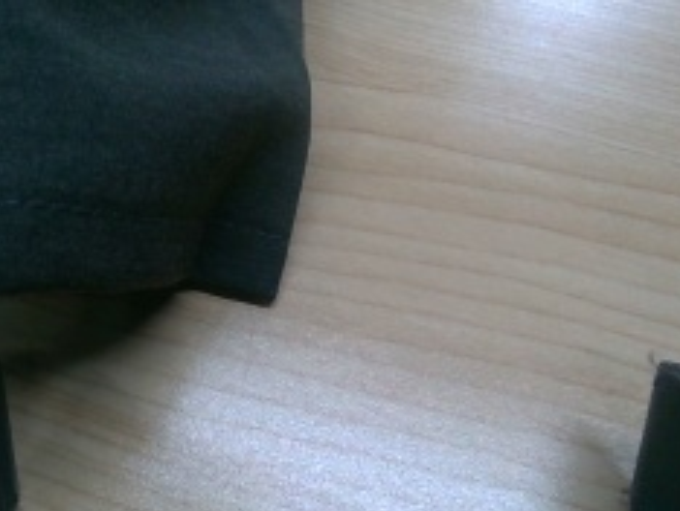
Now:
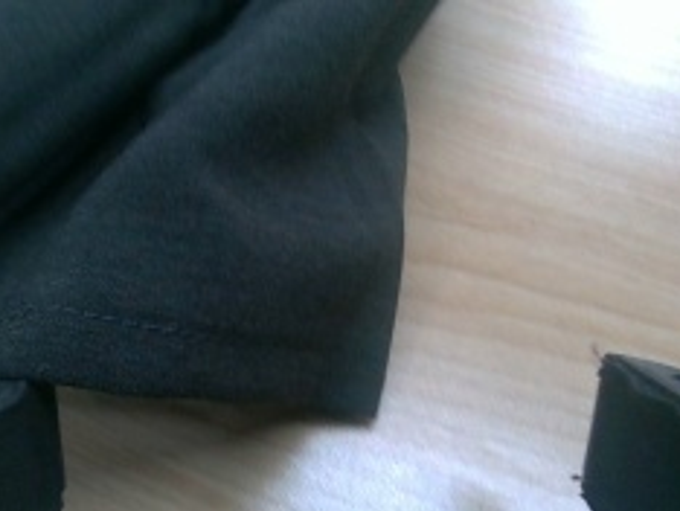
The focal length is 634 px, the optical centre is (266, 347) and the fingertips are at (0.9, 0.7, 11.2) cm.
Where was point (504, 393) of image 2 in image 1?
[425, 261]
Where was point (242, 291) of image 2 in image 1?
[105, 146]
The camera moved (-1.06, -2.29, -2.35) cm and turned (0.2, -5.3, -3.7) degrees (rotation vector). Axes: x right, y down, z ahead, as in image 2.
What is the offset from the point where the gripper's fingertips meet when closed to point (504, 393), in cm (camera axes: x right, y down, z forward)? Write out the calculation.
In image 1: (425, 261)
Lens distortion: small
Corrected for the turn = (425, 261) rotated by (-0.2, 5.3, 3.7) degrees = (494, 273)
Shift in y = 273 - 393 = -120 px
Pixels from centre = 273 - 347 = -74 px
Depth = (focal length · move down - pixels from centre · move ahead) / shift = (634 · (-2.29) - (-74) · (-2.35)) / (-120) = (-1451.86 - 173.9) / (-120) = -1625.76 / (-120) = 13.5 cm
Right of the camera = (x - centre x) · depth / focal length = (504 - 266) · 13.5 / 634 = 5.1 cm
Down from the camera = (y - centre y) · depth / focal length = (393 - 347) · 13.5 / 634 = 1.0 cm
Offset = (right, down, depth) - fingertips = (5.1, 1.0, 13.5) - (0.9, 0.7, 11.2) = (4.2, 0.3, 2.3) cm
Would the fingertips close on that exact spot? no
